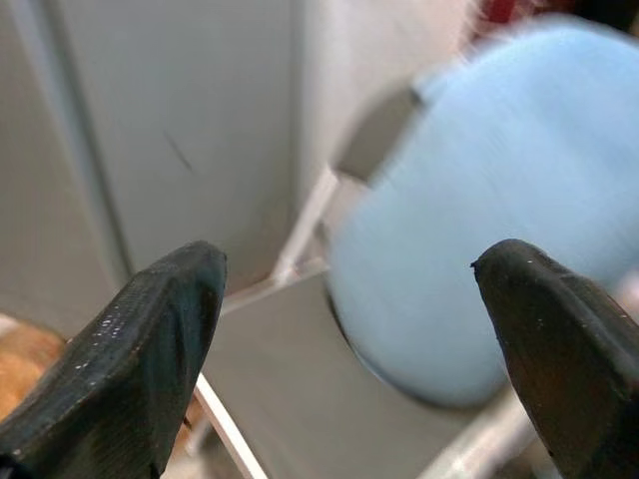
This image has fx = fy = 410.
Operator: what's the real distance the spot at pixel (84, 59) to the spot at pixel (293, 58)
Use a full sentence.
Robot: The Euclidean distance from the spot at pixel (84, 59) to the spot at pixel (293, 58) measures 0.412 m.
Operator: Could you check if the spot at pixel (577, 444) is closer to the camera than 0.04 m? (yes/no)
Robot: No.
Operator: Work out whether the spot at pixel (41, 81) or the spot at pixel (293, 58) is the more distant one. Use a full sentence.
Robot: Between the spot at pixel (41, 81) and the spot at pixel (293, 58), the one lying at greater depth is the spot at pixel (293, 58).
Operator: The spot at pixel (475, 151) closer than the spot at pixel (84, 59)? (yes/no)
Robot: Yes.
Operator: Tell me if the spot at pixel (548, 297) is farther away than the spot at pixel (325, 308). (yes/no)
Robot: No.
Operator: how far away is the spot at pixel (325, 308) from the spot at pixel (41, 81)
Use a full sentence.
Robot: The spot at pixel (41, 81) and the spot at pixel (325, 308) sit about 0.471 m from each other.
